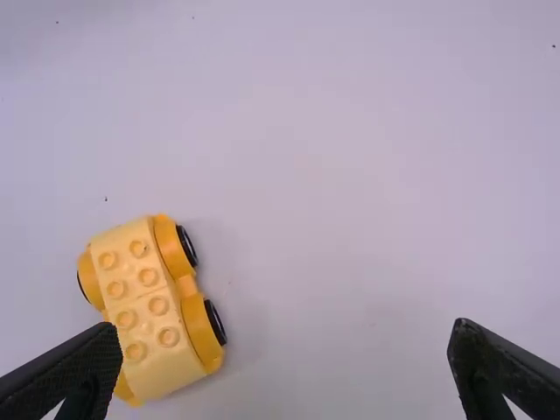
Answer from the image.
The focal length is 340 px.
The forward distance from the fingertips along the approach axis to the yellow lego block @ [136, 273] is 69 millimetres.
To line the gripper up with the yellow lego block @ [136, 273], it needs to move 73 millimetres left.
